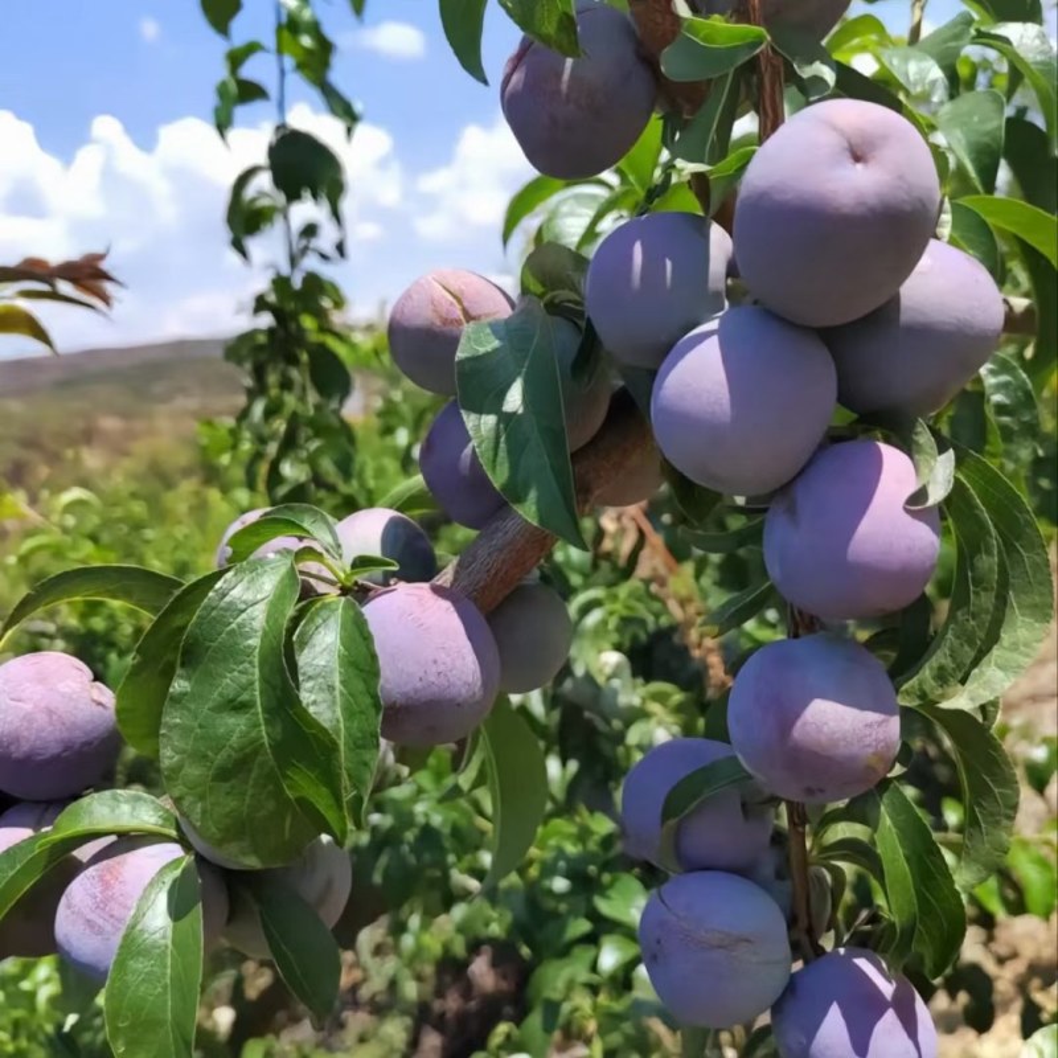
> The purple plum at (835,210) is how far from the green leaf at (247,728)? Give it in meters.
Estimated: 0.182 meters.
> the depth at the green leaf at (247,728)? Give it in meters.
I'd estimate 0.432 meters.
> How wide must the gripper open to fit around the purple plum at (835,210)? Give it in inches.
About 2.1 inches.
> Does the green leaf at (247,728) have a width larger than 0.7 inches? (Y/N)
Y.
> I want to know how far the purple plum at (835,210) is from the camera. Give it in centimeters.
It's about 39.9 centimeters away.
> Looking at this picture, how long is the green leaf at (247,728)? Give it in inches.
Roughly 2.8 inches.
